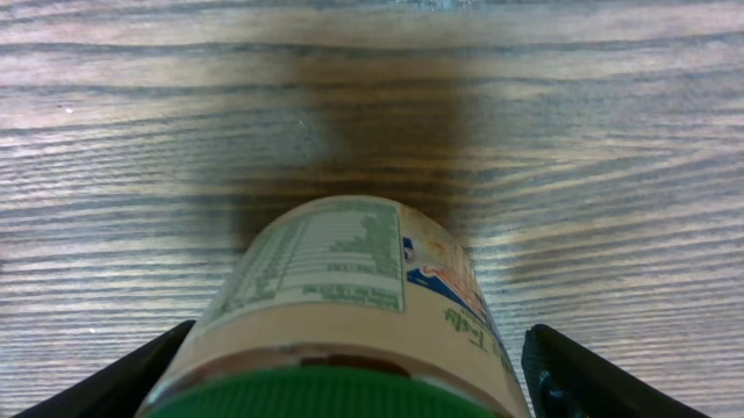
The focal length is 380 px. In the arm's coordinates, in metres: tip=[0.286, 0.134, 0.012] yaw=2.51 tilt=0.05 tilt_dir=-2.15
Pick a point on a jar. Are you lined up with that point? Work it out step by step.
Jar: pixel (348, 289)
Where the gripper would land: (368, 297)
Error right in the image ~ -0.002 m
Error up in the image ~ 0.030 m
Image right, in the arm's axes = (cos(yaw), sin(yaw)) = (cos(2.51), sin(2.51)) = (-0.807, 0.590)
Image up, in the arm's axes = (-sin(yaw), cos(yaw)) = (-0.590, -0.807)
Move = error right * image right + error up * image up = -0.002 * (-0.807, 0.590) + 0.030 * (-0.590, -0.807) = (-0.016, -0.025) m
Goal = tip + move = (0.286, 0.134) + (-0.016, -0.025) = (0.270, 0.109) m
Length of the move = sqrt((-0.016)**2 + (-0.025)**2) = 0.030 m
Lined up (within 0.02 m)? 0.030 >= 0.02, so no
